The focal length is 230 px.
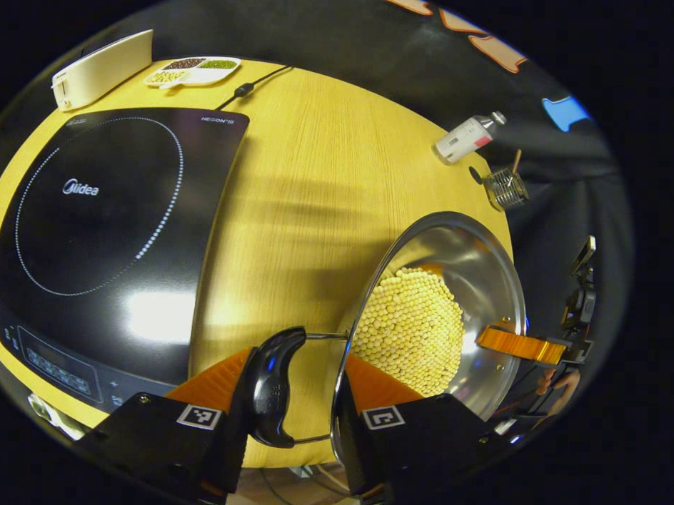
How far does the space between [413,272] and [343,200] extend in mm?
120

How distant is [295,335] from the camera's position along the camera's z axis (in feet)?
0.360

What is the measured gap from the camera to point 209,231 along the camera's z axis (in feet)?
0.485

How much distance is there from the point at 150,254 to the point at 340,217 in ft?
0.631

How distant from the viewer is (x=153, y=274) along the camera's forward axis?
0.395 feet

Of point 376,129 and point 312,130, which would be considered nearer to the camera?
point 312,130

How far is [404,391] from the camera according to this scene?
8.3cm

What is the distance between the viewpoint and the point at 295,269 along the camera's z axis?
215 mm

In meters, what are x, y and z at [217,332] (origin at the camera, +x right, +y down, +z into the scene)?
(-0.103, 0.082, 0.169)

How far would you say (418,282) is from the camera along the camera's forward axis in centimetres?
21.5

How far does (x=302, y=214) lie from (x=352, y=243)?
0.065m

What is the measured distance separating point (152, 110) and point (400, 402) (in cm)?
32.9

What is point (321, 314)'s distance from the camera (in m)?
0.216

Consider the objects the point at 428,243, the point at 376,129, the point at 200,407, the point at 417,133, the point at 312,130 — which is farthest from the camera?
the point at 417,133

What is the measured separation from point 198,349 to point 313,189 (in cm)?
22.0

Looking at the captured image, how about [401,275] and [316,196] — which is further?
[316,196]

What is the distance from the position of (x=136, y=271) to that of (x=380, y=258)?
242 mm

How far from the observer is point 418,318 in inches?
8.02

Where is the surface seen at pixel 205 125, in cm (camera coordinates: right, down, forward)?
(-11.7, -14.1, 15.8)

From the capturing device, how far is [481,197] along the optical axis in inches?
17.48

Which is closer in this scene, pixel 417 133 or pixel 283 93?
pixel 283 93

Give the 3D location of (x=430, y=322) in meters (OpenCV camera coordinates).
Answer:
(0.098, 0.078, 0.210)

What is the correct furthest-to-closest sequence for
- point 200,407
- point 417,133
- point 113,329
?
1. point 417,133
2. point 113,329
3. point 200,407
